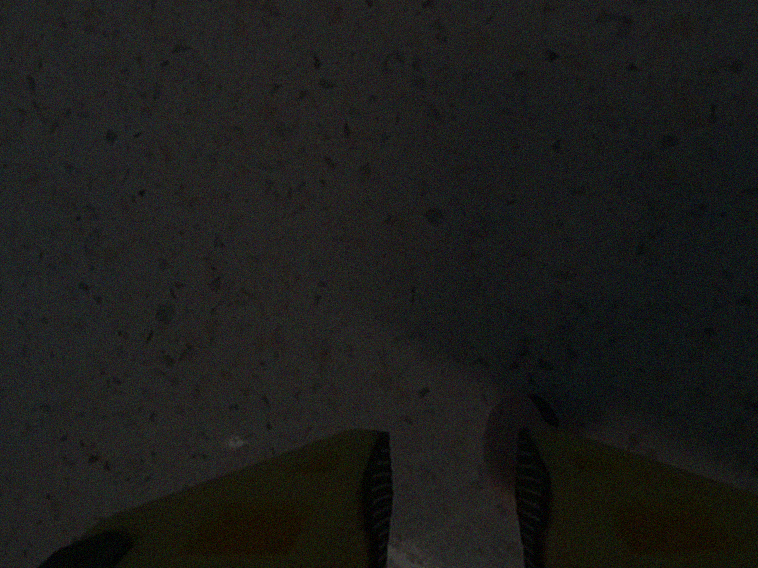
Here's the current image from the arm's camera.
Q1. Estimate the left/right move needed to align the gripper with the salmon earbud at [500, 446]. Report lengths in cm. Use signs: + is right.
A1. 0.8

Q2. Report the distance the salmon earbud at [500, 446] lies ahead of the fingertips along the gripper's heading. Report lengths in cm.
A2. 1.2

